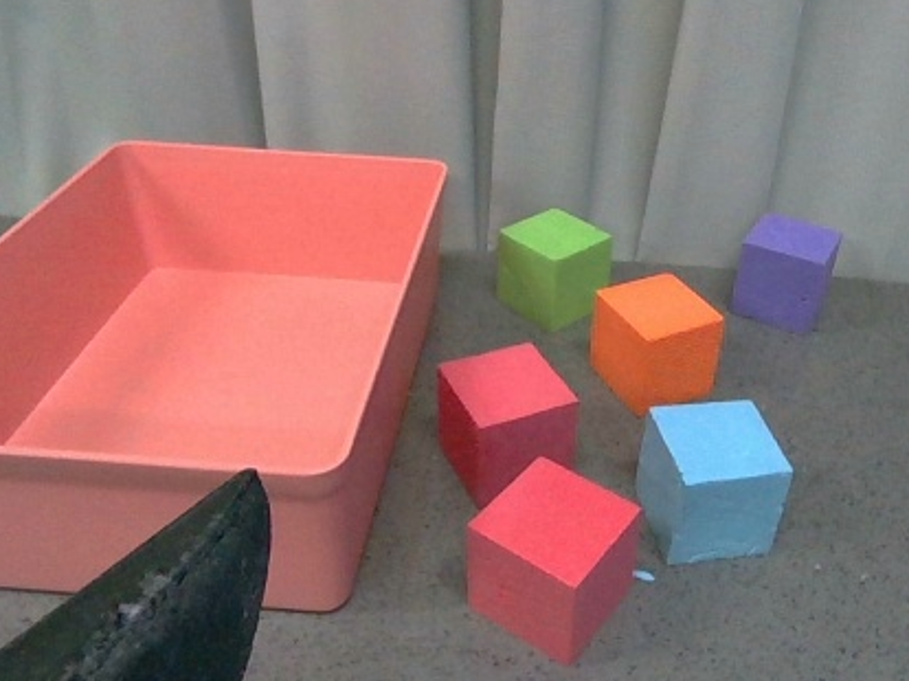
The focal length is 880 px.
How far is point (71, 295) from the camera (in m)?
0.568
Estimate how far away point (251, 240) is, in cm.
66.7
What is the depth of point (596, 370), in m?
0.598
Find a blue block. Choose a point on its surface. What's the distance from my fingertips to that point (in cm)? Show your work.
Where the fingertips would meet: pixel (624, 529), depth ≈ 10.2 cm
Blue block: pixel (712, 464), depth ≈ 43.6 cm
Forward = object depth - fingertip depth = 43.6 - 10.2 = 33.4 cm
Right of the fingertips ≈ 7.3 cm
Down from the fingertips ≈ 3.8 cm
Distance = sqrt(forward^2 + right^2 + down^2) = sqrt(33.4^2 + 7.3^2 + 3.8^2) = 34.4 cm
